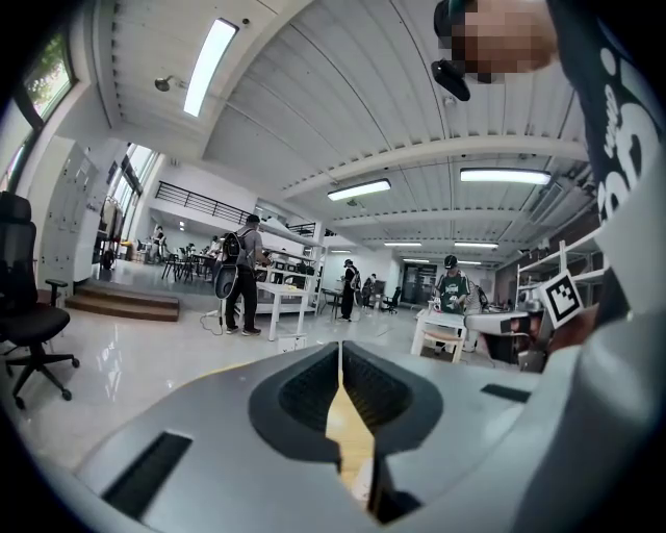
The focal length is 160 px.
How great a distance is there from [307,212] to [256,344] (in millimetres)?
3476

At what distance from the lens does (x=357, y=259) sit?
5.39m

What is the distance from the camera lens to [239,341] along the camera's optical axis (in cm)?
181.8

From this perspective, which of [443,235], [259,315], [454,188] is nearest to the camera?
[454,188]

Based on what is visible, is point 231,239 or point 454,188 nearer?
point 231,239

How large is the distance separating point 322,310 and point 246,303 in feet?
9.32

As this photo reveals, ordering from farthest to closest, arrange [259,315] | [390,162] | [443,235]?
[443,235], [259,315], [390,162]

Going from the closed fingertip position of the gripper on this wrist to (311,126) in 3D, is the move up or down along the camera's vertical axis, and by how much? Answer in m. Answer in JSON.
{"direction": "up", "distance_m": 1.905}

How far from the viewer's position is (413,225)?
4193 mm

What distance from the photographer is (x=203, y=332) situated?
68.08 inches

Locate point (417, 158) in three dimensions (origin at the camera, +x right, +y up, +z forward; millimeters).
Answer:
(1089, 1427, 1709)

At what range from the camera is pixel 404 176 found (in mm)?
2360

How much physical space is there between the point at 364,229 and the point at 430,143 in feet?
11.49

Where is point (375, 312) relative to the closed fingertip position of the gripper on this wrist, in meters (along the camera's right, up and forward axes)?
(1.311, -1.514, 4.939)

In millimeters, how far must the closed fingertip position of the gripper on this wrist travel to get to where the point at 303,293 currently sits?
2415

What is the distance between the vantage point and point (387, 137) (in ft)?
5.49

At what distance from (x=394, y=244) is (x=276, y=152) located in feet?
13.13

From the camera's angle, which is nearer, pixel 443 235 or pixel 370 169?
pixel 370 169

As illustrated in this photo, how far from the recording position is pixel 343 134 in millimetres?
1753

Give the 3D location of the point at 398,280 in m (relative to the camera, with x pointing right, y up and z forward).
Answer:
(2.107, -0.491, 5.089)

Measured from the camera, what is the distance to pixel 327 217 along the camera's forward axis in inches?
185.23

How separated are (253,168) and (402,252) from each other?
4.88 metres

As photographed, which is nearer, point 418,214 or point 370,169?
point 370,169

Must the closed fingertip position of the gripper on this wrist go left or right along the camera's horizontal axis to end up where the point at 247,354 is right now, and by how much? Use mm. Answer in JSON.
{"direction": "left", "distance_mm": 1070}

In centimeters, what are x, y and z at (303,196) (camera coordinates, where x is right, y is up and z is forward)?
(-80.4, 174.0, 367.3)

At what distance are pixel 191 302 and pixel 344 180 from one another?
12.652 feet

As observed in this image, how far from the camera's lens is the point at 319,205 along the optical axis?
4.07 metres
